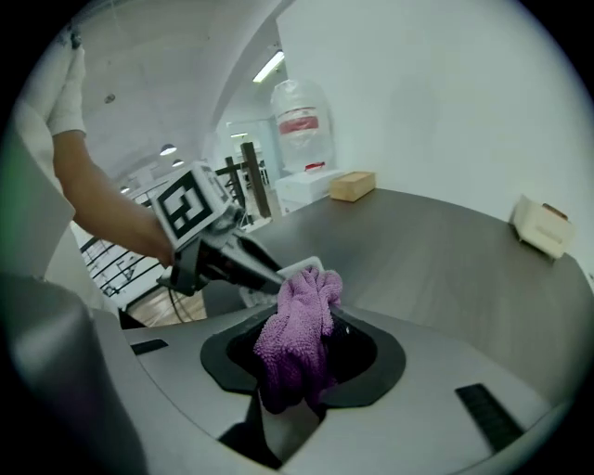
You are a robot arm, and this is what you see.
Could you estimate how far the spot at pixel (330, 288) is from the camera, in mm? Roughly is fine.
Roughly 108 mm.
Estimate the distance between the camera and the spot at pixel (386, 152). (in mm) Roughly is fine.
Roughly 521 mm.
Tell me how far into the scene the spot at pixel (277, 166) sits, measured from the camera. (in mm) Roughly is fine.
Roughly 4189 mm.
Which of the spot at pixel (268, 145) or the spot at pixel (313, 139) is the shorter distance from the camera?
The spot at pixel (313, 139).
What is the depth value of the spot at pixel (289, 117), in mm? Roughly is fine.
Roughly 520 mm.
